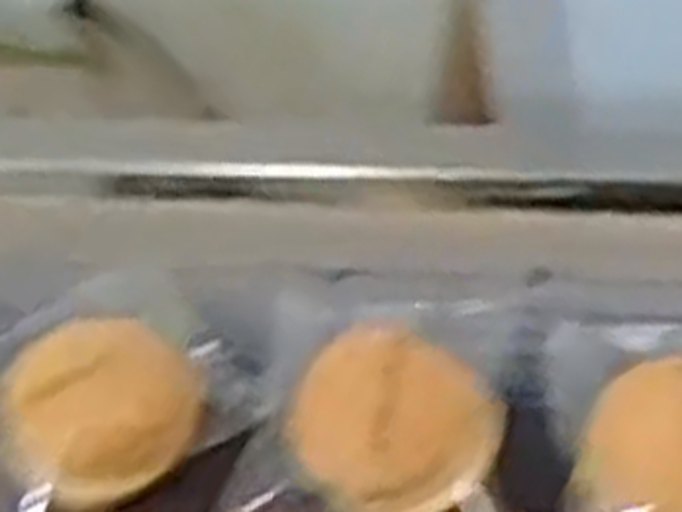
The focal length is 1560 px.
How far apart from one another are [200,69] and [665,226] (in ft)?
4.46

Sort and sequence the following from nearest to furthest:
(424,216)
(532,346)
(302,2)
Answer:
(532,346)
(424,216)
(302,2)

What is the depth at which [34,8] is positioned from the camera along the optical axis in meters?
1.97

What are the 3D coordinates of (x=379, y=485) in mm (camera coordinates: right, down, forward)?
(18, 111, 751)

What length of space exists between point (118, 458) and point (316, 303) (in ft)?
0.44

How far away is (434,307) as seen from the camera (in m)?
0.83

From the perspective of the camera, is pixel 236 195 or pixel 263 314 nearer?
pixel 263 314

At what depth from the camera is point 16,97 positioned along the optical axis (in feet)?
6.78

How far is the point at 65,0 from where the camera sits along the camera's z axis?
6.397ft

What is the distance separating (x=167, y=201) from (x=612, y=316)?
11.17 inches

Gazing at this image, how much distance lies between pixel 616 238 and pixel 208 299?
229 mm

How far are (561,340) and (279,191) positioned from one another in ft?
0.69

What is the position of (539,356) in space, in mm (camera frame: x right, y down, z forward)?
(103, 52, 799)

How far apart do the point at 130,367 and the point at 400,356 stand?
0.13m

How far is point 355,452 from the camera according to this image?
0.75 m

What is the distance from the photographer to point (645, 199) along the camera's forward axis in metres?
0.87

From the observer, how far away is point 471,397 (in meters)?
0.75

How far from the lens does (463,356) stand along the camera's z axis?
798mm

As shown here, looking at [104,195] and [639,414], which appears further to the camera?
[104,195]

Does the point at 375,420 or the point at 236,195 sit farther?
the point at 236,195

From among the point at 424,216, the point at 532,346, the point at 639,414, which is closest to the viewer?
the point at 639,414

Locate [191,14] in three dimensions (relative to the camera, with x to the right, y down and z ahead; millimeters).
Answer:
(-195, -316, 2076)

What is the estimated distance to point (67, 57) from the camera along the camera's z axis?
1995mm
